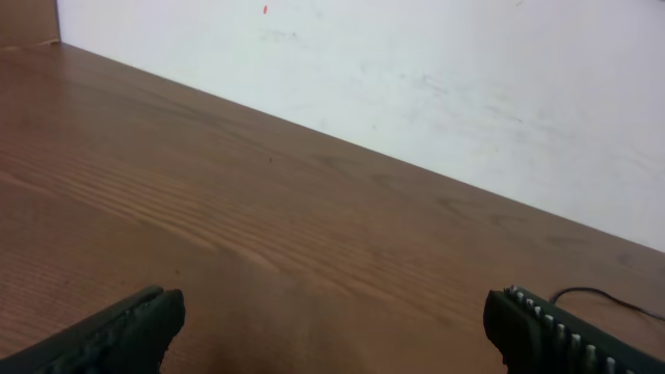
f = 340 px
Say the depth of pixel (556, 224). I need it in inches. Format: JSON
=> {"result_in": 23.6}
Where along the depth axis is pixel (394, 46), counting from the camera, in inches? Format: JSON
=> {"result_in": 20.8}
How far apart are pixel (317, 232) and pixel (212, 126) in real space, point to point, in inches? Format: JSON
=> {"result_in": 10.0}
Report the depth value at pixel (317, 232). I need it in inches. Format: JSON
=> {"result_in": 15.0}
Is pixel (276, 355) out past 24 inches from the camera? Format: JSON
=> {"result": false}
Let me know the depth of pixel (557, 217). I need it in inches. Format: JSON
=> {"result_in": 24.7}
